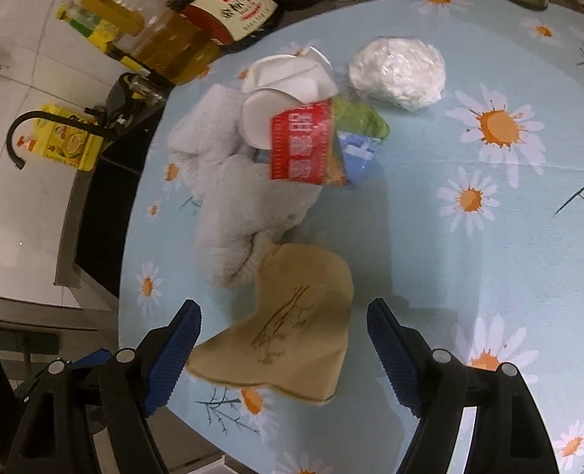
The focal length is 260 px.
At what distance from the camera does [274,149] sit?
0.118m

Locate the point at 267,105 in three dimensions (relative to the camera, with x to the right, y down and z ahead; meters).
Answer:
(-0.013, -0.073, 0.133)

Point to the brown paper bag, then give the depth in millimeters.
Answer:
[285,330], 106 millimeters

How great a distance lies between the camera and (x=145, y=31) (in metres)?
0.216

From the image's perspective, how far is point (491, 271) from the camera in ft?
0.333

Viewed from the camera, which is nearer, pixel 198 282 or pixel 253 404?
pixel 253 404

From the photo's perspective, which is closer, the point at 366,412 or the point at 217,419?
the point at 366,412

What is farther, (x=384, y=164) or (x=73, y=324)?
(x=73, y=324)

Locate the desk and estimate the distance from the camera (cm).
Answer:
[478,253], 10.7 cm

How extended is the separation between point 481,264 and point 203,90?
0.334 metres

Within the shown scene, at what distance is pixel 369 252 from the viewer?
5.49 inches

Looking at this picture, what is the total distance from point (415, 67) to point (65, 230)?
2.681 feet

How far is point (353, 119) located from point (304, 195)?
0.048 metres

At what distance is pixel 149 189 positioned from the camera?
0.962 feet

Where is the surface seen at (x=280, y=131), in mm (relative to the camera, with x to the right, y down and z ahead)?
(-5, -49, 115)

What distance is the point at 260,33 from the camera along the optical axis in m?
0.235

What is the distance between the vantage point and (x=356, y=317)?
0.136 meters

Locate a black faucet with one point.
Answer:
(10, 140)

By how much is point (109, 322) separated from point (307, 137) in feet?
1.267

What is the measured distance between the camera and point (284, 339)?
0.108 m
